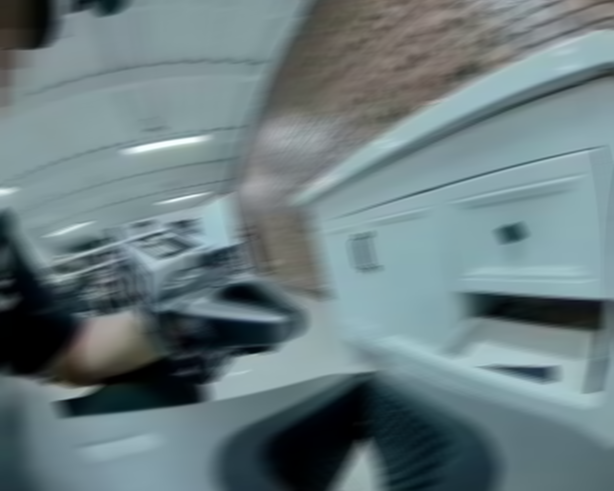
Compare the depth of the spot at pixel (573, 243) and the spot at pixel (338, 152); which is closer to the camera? The spot at pixel (573, 243)
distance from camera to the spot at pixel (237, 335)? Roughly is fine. 7 in
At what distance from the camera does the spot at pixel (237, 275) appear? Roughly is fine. 10 in
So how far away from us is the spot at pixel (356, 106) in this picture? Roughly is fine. 49 in
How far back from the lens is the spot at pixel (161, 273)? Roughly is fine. 8 in
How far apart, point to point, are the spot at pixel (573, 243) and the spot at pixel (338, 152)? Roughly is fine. 59 in
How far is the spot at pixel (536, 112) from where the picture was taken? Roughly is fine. 8 in
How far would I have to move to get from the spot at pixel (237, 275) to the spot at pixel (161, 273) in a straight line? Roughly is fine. 3 in
